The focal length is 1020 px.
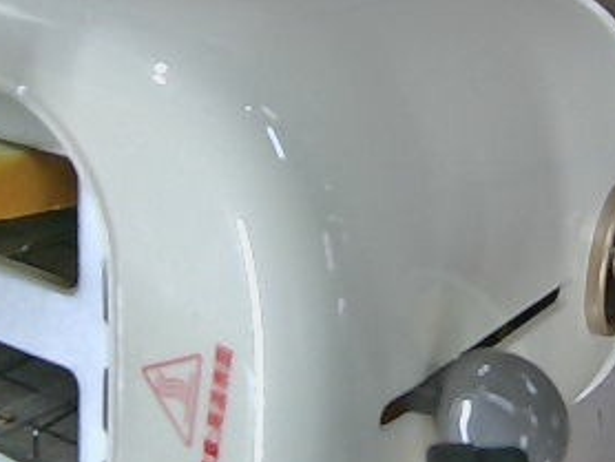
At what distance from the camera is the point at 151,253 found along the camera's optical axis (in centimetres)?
16.7

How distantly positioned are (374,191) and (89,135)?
0.047 metres

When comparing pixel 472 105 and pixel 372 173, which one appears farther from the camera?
pixel 472 105

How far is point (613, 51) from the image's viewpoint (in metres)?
0.248

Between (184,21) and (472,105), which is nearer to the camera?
(184,21)

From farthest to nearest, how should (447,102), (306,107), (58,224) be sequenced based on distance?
(58,224), (447,102), (306,107)

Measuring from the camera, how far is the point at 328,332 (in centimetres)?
15.4

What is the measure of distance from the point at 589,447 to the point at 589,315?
0.115 m

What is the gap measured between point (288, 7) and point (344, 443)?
7.3cm

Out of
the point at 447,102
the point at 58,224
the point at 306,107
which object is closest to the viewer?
the point at 306,107

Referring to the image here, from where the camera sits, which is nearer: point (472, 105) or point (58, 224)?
point (472, 105)

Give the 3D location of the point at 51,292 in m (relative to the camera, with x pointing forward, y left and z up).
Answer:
(0.194, 0.046, -0.011)

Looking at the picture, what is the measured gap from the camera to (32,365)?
244mm

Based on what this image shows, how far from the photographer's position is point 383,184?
0.539 feet

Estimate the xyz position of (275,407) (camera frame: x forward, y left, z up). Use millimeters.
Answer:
(159, 5, -27)

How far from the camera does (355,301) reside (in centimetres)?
15.6

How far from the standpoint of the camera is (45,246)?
0.209m

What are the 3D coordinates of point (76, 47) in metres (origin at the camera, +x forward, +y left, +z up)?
(0.169, 0.037, 0.030)

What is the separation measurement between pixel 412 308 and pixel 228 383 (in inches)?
1.23

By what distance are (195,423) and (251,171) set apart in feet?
0.146

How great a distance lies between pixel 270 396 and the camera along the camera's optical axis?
159mm

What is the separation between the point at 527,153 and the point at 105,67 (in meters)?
0.083

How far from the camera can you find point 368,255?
0.160 metres
